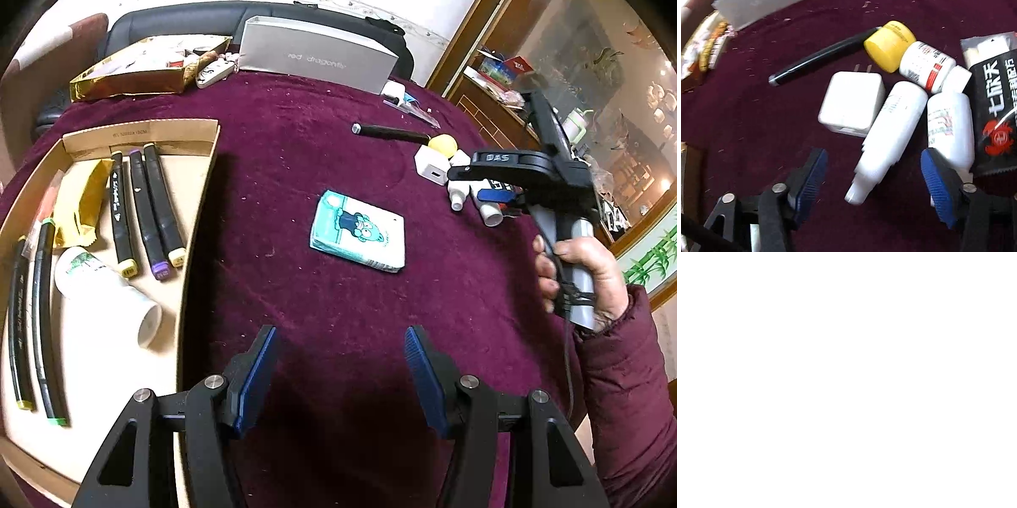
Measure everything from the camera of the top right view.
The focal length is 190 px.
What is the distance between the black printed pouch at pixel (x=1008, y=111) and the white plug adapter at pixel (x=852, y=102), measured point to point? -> Straight-line distance, the black printed pouch at pixel (x=1008, y=111) to the white plug adapter at pixel (x=852, y=102): 12.1 cm.
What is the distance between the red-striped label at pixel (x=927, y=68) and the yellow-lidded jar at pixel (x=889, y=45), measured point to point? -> Straight-line distance, the red-striped label at pixel (x=927, y=68) to the yellow-lidded jar at pixel (x=889, y=45): 3.9 cm.
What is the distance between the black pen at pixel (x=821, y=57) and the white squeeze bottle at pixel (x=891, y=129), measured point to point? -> Straight-line distance, the black pen at pixel (x=821, y=57) to the white squeeze bottle at pixel (x=891, y=129): 12.2 cm.
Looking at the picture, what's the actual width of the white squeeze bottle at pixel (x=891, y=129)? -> To grasp the white squeeze bottle at pixel (x=891, y=129), the gripper must open about 2.8 cm.
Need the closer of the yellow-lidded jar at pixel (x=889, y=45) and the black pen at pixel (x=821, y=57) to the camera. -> In the comparison between the yellow-lidded jar at pixel (x=889, y=45) and the black pen at pixel (x=821, y=57), the closer to the camera is the yellow-lidded jar.
